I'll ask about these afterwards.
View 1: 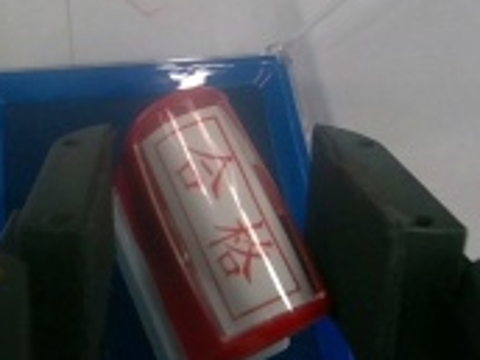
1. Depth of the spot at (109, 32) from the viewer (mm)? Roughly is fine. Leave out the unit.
174
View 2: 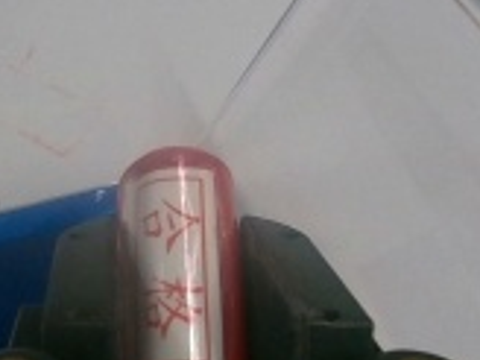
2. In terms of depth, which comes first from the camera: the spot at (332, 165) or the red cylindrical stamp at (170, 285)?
red cylindrical stamp at (170, 285)
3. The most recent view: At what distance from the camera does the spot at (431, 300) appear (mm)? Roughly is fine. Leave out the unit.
189
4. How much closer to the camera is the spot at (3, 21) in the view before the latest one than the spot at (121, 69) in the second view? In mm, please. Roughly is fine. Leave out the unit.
57
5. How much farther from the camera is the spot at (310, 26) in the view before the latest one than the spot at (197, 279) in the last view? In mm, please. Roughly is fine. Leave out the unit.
96
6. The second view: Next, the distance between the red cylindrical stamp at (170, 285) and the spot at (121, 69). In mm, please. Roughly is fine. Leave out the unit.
146
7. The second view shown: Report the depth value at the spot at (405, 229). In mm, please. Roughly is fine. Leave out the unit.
200
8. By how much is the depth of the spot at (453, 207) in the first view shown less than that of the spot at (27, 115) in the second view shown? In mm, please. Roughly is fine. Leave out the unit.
31
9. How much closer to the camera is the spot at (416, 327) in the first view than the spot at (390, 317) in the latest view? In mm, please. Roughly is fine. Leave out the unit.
107
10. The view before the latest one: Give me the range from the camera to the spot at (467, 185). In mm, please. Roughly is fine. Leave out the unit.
180
